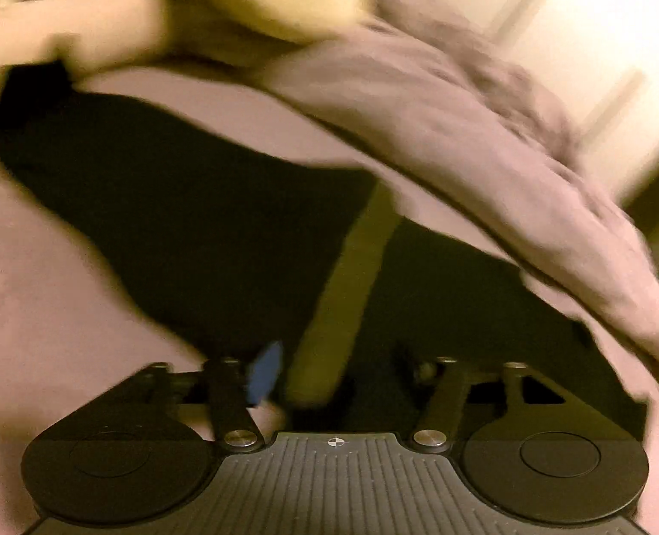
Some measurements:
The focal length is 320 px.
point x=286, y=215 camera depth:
21.9 centimetres
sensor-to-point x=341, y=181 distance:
25.2 centimetres
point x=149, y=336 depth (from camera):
15.9 centimetres
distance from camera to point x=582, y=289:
39.5 centimetres
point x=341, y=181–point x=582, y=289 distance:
43.5 centimetres
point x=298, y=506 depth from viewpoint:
4.4 centimetres
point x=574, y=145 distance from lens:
61.9 centimetres
